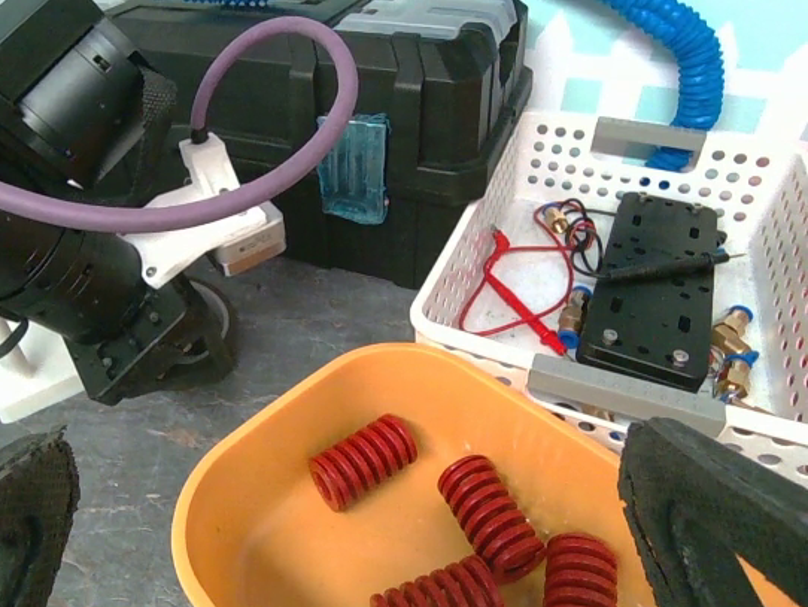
Where along the depth axis is the orange bin, counting from the camera?
Approximately 0.279 m.
Can you estimate how wide the large red spring at (498, 528) actually is?
Approximately 0.028 m.
How far is the large red spring at (498, 528) from where the picture was taken?
Approximately 0.261 m.
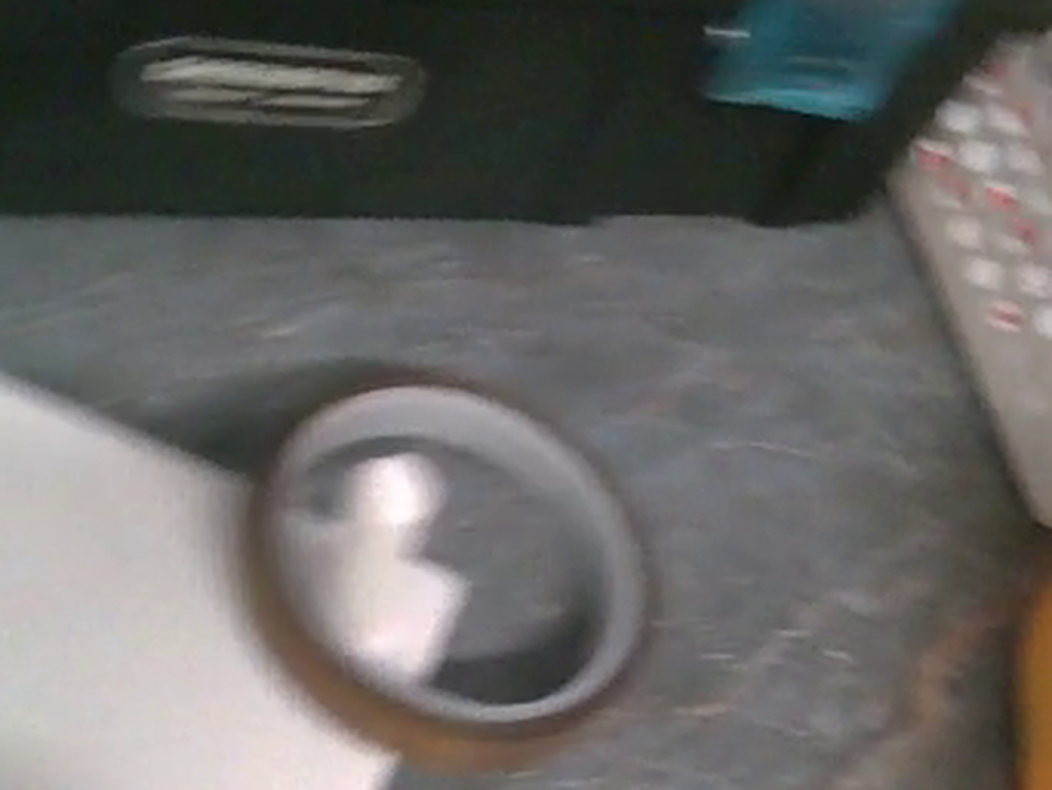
Where along the depth axis is the tape roll, counting from the camera?
Approximately 0.245 m.
Can you estimate how wide the tape roll actually is?
Approximately 0.094 m.
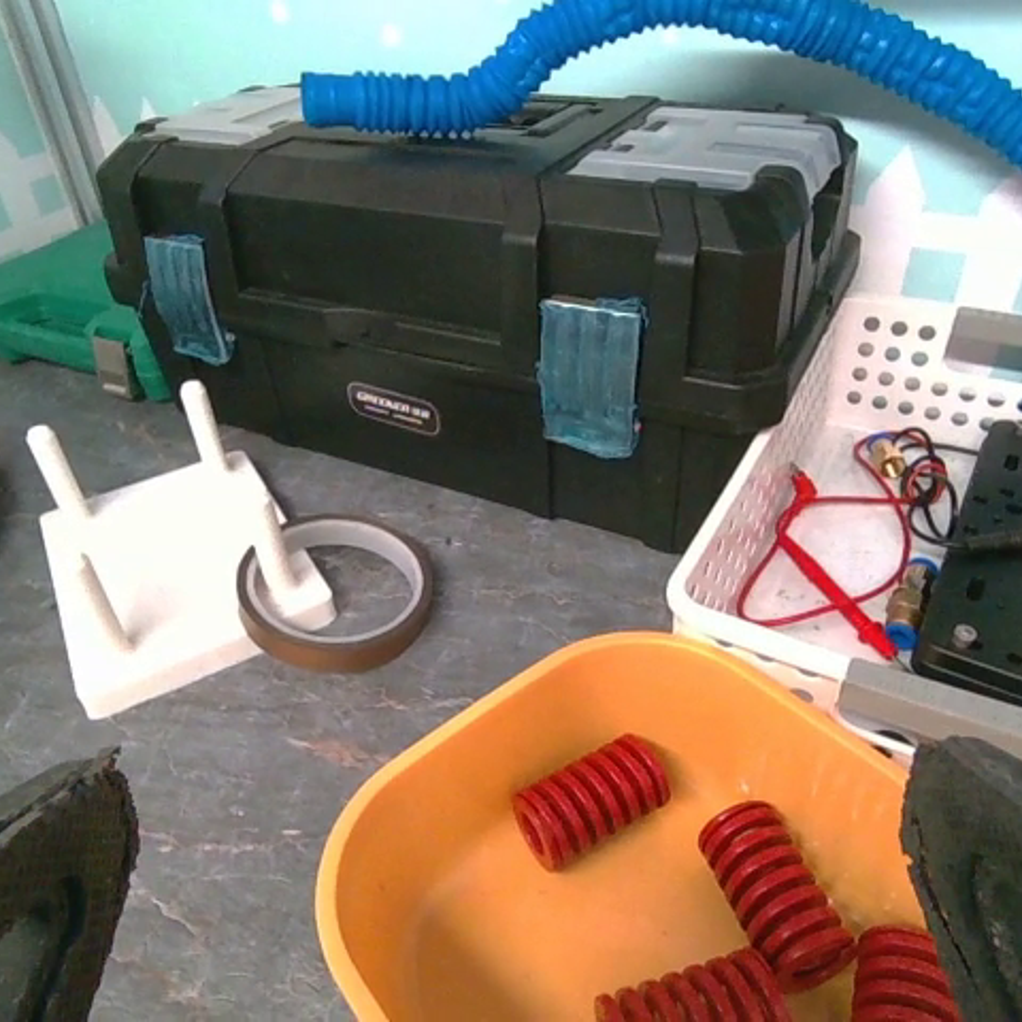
Where along the depth axis is the white perforated basket, counting from the camera?
Approximately 0.477 m.
